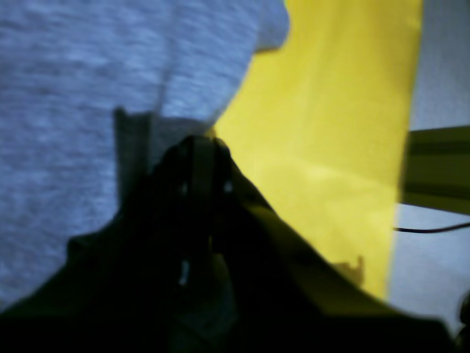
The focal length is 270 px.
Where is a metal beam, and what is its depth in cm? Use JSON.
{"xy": [455, 166], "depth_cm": 18.7}
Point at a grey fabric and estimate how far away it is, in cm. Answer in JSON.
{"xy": [25, 97], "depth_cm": 8.2}
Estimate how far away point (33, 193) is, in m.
0.085
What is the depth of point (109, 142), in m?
0.091
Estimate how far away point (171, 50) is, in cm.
9.4
